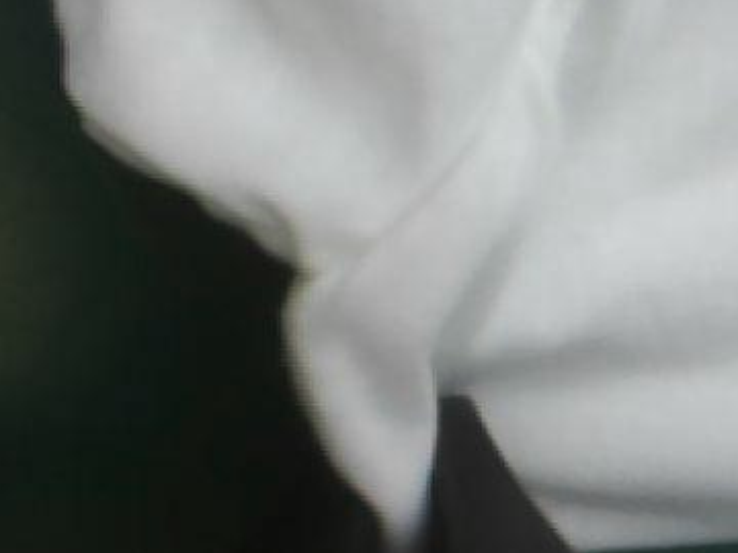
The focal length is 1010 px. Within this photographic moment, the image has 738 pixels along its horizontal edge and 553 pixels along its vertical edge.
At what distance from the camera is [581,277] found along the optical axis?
0.11 meters

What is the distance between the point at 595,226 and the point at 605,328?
0.01 m

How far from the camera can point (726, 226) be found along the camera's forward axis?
0.12m

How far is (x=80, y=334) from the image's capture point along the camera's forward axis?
11.5 cm

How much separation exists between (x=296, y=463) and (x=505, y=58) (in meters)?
0.05

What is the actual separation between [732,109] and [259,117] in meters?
0.06

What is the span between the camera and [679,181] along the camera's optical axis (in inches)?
4.56

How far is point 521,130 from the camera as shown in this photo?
0.370 ft

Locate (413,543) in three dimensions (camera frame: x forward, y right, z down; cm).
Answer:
(9.9, 0.4, 2.5)

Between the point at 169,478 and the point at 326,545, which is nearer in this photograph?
the point at 326,545

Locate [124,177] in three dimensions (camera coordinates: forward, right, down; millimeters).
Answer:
(112, -27, -11)

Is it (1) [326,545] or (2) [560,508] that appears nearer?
(1) [326,545]

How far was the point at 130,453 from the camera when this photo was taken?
119 millimetres

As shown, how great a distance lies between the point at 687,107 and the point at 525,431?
42mm

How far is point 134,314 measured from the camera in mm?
115

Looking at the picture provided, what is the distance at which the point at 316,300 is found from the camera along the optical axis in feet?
0.36

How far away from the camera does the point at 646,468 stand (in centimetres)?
11.8

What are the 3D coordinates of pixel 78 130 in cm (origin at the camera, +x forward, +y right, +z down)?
(11.1, -3.2, -1.6)
